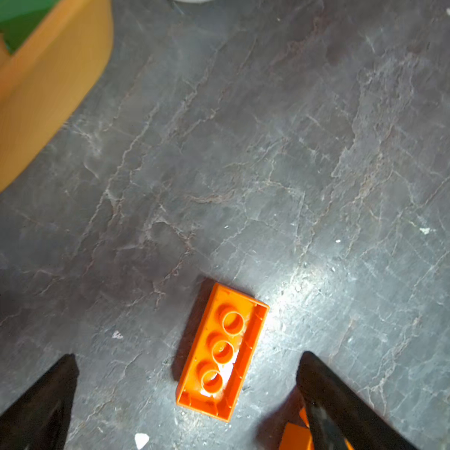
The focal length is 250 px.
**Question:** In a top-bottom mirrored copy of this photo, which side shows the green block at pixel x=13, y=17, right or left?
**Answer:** left

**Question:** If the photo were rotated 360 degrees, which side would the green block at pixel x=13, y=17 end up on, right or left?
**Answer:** left

